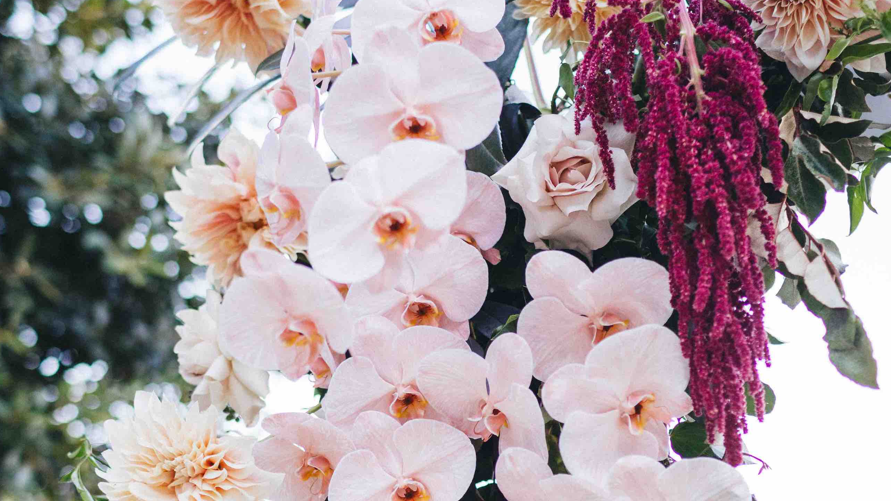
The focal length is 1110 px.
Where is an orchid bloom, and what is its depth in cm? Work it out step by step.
Pixel: (410, 98)
Edge pixels: (325, 110), (501, 86)
Size in pixels = sqrt((501 - 325)^2 + (110 - 86)^2) = 178 px
True size ≈ 9.2 cm
Depth = focal length * true size / size in pixels = 1110 * 9.2 / 178 = 57.4 cm
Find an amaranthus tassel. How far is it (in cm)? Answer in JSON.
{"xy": [688, 154], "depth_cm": 50.4}
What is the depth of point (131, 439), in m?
0.676
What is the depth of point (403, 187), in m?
0.549
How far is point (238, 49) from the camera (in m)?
0.789
